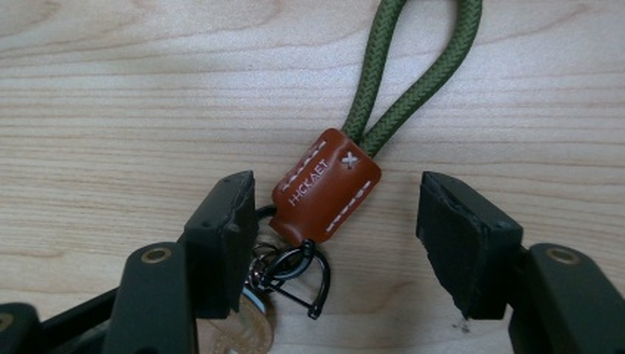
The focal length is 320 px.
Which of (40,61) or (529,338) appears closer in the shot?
(529,338)

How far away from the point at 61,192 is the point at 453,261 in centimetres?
14.1

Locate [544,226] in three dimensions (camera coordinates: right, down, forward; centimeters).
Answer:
(8.1, 1.7, 11.1)

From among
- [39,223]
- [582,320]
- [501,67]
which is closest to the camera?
[582,320]

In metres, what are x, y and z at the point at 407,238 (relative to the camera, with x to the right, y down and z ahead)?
(0.034, 0.022, 0.115)

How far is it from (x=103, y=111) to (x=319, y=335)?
11.8cm

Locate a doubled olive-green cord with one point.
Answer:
[369, 74]

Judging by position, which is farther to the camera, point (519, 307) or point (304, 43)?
point (304, 43)

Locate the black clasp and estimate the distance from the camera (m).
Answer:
(295, 269), 0.112 m

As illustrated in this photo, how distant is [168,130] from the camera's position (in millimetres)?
118

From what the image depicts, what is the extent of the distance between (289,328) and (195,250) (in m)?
0.072

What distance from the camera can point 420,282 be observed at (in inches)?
4.60

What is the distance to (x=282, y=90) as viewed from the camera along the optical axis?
4.45 inches

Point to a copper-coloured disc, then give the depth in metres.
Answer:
[239, 328], 0.119 metres

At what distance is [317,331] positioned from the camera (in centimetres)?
12.2

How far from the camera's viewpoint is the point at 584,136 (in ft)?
0.349

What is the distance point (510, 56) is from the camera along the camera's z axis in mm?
105

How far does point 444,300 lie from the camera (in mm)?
117

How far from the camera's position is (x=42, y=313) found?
0.433 ft
